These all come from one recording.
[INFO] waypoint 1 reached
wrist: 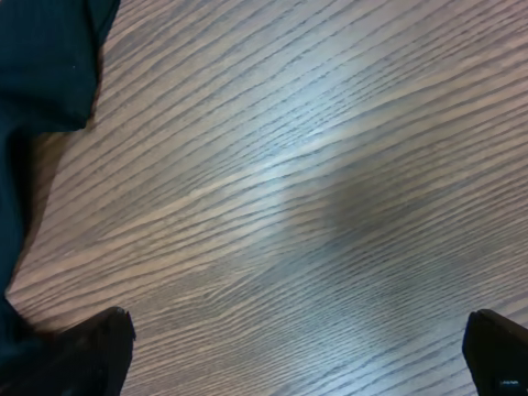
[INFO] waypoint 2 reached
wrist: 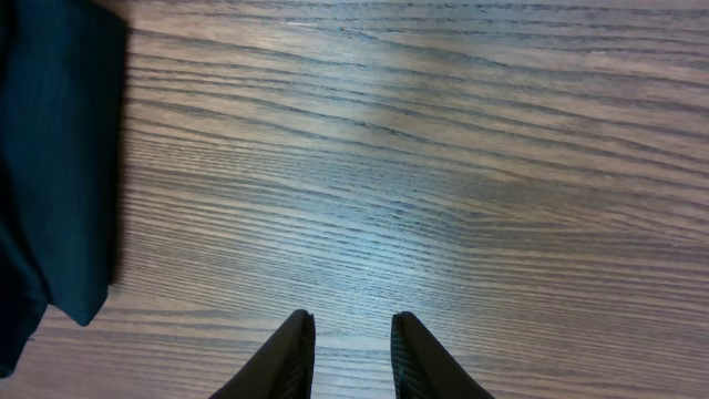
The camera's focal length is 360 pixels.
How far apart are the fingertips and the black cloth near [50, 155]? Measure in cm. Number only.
16.6
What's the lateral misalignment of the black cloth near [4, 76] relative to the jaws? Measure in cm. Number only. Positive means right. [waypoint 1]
-21.8
